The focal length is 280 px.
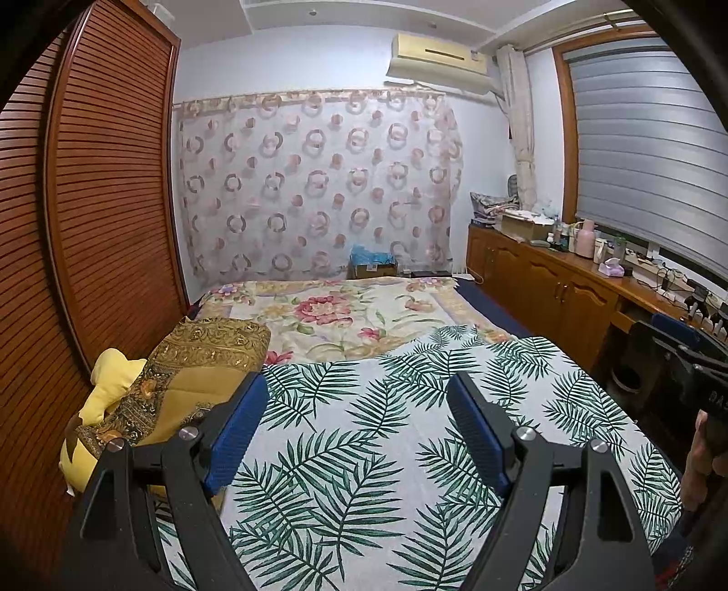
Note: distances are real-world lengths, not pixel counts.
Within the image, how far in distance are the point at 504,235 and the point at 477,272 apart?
1.504ft

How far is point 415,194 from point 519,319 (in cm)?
120.8

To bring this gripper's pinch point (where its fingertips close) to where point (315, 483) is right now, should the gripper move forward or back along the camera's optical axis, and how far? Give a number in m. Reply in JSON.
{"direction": "forward", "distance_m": 0.112}

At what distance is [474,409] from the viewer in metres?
0.09

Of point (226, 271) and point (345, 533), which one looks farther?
point (226, 271)

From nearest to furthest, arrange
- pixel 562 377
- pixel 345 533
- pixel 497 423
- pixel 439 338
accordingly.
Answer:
1. pixel 497 423
2. pixel 345 533
3. pixel 562 377
4. pixel 439 338

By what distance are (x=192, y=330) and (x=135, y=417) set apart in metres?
0.16

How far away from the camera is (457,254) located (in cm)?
230.9

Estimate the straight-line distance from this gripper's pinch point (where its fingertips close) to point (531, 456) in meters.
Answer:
0.09

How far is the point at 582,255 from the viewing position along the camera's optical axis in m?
1.33

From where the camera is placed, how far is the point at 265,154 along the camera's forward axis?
69.01 inches

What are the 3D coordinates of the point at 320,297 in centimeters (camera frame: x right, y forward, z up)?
(-17.5, 136.1, 4.2)

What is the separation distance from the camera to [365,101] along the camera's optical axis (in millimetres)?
1692

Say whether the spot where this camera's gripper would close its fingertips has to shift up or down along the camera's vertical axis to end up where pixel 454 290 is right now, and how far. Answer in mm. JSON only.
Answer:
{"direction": "up", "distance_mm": 118}

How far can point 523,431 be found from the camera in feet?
0.23

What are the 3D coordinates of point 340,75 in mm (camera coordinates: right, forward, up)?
(-116, 1580, 1722)

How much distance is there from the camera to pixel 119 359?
0.44 metres

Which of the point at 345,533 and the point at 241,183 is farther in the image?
the point at 241,183

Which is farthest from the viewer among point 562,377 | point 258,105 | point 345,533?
point 258,105

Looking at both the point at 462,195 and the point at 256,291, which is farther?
the point at 462,195

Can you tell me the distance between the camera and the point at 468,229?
2242 millimetres

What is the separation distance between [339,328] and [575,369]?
83.7 cm

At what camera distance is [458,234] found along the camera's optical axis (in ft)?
7.36

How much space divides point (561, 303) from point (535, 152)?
131.7 cm

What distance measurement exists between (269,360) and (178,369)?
56.9cm

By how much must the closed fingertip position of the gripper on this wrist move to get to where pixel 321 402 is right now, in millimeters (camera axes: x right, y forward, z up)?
(-44, 217, -89)

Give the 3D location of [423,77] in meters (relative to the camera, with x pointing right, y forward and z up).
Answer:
(0.517, 1.576, 1.745)
